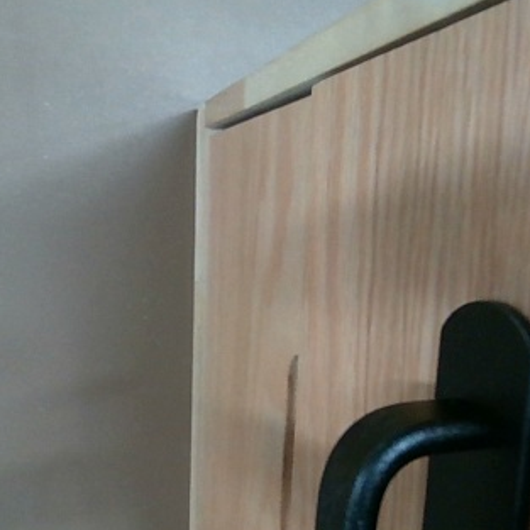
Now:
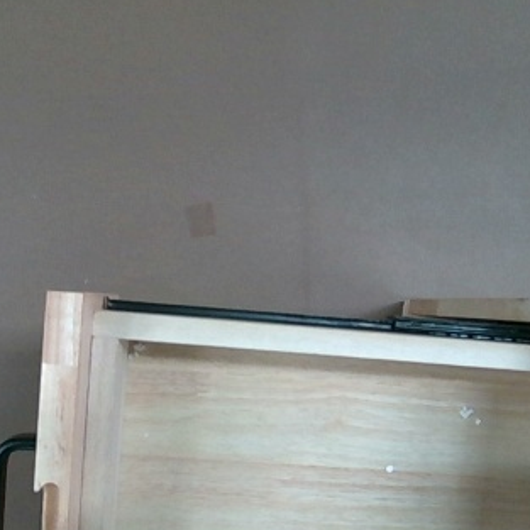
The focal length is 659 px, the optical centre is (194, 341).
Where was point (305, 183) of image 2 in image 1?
out of view
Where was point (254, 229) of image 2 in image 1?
out of view
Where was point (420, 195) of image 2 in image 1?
out of view
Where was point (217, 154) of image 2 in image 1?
out of view
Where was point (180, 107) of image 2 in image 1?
out of view
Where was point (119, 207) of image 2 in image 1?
out of view
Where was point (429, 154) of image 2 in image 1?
out of view
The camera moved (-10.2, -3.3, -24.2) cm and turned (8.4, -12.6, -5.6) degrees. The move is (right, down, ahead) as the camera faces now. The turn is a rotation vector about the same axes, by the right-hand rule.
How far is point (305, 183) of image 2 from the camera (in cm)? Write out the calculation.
Same point in image 1: out of view, so can't triangulate
Depth by eye ~ 59.9 cm
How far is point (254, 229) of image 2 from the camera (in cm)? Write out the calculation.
Same point in image 1: out of view, so can't triangulate
Depth by eye ~ 60.1 cm
